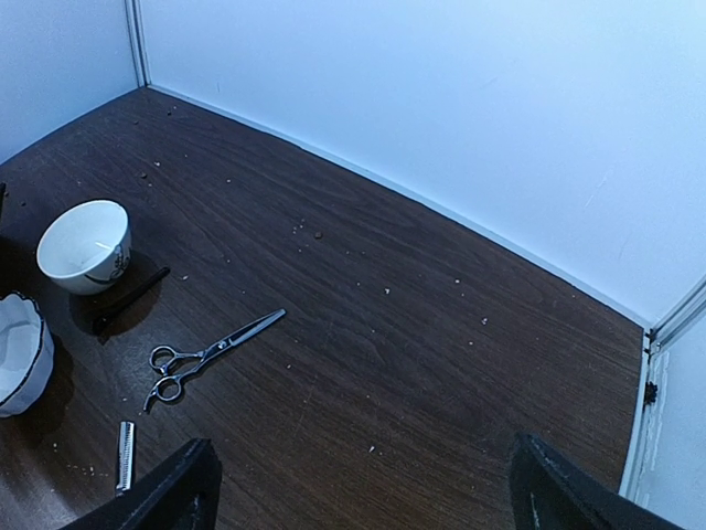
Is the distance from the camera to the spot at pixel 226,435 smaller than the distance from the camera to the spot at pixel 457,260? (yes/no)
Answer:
Yes.
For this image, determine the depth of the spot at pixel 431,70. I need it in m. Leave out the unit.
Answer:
0.413
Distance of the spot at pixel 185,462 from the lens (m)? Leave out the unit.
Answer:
0.077
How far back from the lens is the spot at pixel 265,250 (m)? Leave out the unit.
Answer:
0.429
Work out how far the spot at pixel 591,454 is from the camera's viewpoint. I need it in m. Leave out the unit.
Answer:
0.293
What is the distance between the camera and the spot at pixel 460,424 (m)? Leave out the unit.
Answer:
0.312
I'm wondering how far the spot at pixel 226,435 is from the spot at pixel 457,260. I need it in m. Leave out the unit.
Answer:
0.325
